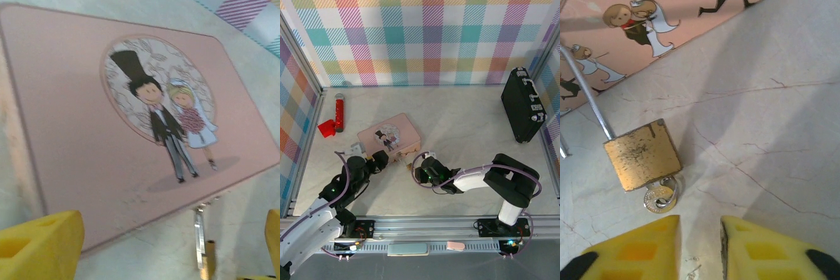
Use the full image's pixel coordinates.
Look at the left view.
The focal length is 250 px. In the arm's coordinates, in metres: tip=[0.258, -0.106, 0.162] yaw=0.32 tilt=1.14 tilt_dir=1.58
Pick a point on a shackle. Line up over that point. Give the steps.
Shackle: pixel (199, 233)
Going straight down, the gripper lands at: (111, 246)
Error right in the image ≈ 0.119 m
Error up in the image ≈ 0.030 m
Image right, in the arm's axes = (cos(yaw), sin(yaw)) = (cos(0.32), sin(0.32)) = (0.949, 0.315)
Image up, in the arm's axes = (-sin(yaw), cos(yaw)) = (-0.315, 0.949)
Move = error right * image right + error up * image up = 0.119 * (0.949, 0.315) + 0.030 * (-0.315, 0.949) = (0.103, 0.066) m
New position = tip + move = (0.258, -0.106) + (0.103, 0.066) = (0.361, -0.040) m
Length of the move = sqrt(0.103^2 + 0.066^2) = 0.122 m
Lined up already (within 0.02 m)? 0.122 >= 0.02, so no
